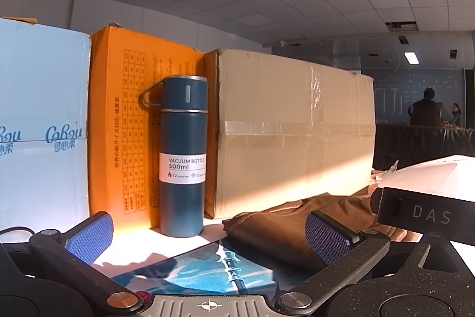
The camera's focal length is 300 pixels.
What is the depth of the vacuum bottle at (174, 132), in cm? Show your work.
True span ≈ 21.9 cm
Endpoints: (174, 75), (174, 236)
Span in pixels = 236 − 75 = 161 px
Depth = focal length × true span / span in pixels = 300 × 21.9 / 161 = 40.8 cm
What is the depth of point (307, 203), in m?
0.45
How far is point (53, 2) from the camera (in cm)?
331.2
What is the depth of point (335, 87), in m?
0.57
